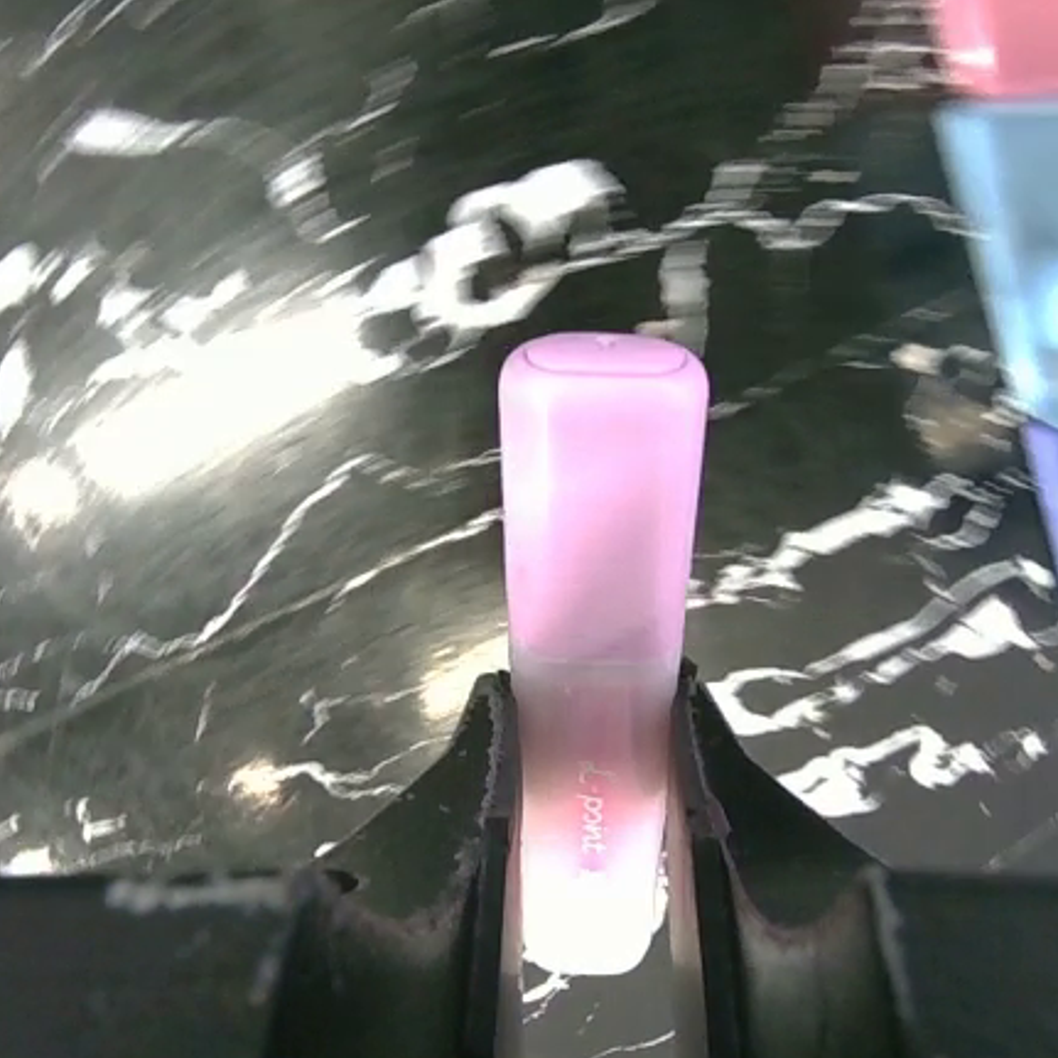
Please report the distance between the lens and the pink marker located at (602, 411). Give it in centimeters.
Looks like 11.8 cm.
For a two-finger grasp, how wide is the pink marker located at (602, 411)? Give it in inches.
roughly 0.9 in
